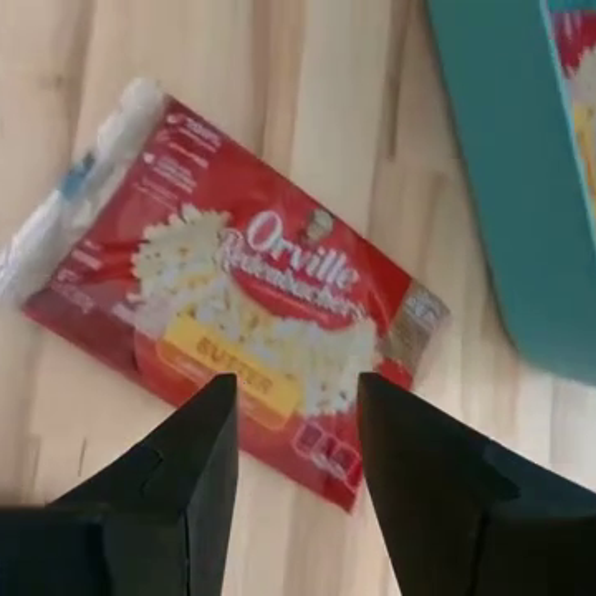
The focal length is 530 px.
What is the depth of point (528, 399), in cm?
27.4
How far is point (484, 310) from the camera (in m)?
0.267
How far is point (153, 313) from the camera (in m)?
0.206
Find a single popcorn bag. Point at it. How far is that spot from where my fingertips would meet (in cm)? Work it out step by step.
Where the fingertips would meet: pixel (305, 392), depth ≈ 10.9 cm
Single popcorn bag: pixel (222, 318), depth ≈ 21.5 cm
Ahead = object depth - fingertip depth = 21.5 - 10.9 = 10.6 cm
Right of the fingertips ≈ -2.3 cm
Down from the fingertips ≈ -1.2 cm
Straight-line distance = sqrt(ahead^2 + right^2 + down^2) = sqrt(10.6^2 + (-2.3)^2 + (-1.2)^2) = 10.9 cm
